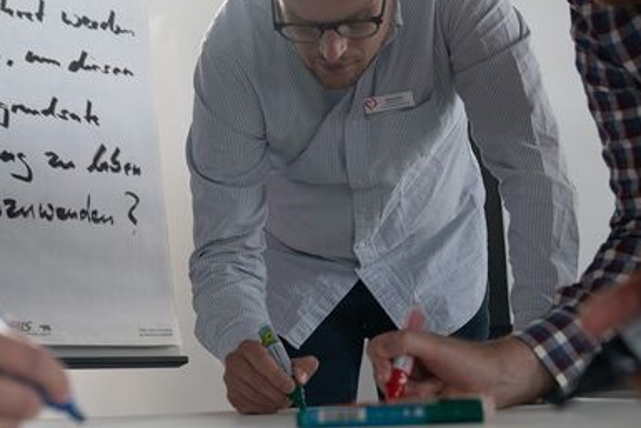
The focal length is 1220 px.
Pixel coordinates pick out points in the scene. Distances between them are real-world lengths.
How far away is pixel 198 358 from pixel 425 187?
1054 mm

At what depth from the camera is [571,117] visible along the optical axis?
259 cm

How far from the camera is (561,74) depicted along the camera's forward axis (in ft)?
8.47

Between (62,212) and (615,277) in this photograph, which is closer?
(615,277)

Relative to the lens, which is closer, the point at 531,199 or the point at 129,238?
the point at 531,199

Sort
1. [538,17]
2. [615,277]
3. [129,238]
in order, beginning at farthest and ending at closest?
[538,17]
[129,238]
[615,277]

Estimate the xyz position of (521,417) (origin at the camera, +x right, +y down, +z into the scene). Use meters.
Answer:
(0.19, 0.19, 1.15)

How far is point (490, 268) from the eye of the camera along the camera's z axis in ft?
8.85

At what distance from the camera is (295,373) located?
5.26 ft

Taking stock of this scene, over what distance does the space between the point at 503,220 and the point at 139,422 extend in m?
1.49

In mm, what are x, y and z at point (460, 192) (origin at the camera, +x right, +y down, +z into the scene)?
(256, -40, 2229)

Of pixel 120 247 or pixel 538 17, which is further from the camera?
pixel 538 17

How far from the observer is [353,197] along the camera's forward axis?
6.85 feet

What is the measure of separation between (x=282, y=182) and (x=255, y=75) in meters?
0.21

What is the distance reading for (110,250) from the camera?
7.26 ft

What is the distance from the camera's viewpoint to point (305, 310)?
210cm

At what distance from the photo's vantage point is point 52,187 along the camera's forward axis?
7.24 feet

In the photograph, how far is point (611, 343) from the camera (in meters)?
0.68

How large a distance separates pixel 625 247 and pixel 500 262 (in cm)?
126

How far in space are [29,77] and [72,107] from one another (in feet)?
0.31

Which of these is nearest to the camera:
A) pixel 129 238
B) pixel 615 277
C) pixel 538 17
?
pixel 615 277

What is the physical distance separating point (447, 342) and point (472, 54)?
766mm

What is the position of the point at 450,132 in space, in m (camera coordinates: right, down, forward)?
(0.23, -0.14, 2.15)
